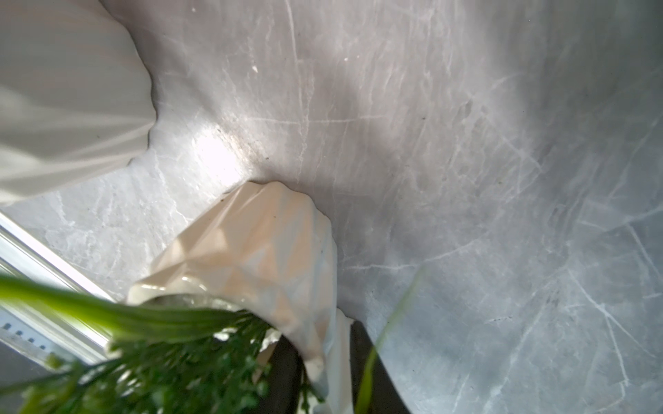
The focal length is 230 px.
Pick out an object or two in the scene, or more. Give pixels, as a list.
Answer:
- ribbed white pot [251,247]

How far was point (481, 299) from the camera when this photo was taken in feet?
0.551

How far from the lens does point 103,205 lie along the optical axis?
0.157 meters

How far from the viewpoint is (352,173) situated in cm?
13.8

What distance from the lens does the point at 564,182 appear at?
0.133 m

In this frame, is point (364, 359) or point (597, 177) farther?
point (597, 177)

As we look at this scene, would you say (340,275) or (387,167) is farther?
(340,275)

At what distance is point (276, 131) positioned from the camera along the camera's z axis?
0.131 meters

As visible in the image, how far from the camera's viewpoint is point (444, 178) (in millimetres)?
136

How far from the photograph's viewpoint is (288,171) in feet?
0.459

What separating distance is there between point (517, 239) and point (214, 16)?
20.9 centimetres

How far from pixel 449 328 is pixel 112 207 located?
10.15 inches

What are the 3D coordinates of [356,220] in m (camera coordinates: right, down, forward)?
(0.021, 0.011, 0.149)

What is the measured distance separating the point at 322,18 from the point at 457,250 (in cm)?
14.9

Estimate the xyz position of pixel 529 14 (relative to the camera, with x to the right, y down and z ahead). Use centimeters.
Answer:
(9.3, -8.0, 10.5)

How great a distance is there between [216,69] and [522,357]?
11.43 inches

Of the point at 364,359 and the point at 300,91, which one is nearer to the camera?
the point at 364,359

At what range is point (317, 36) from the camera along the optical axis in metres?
0.113
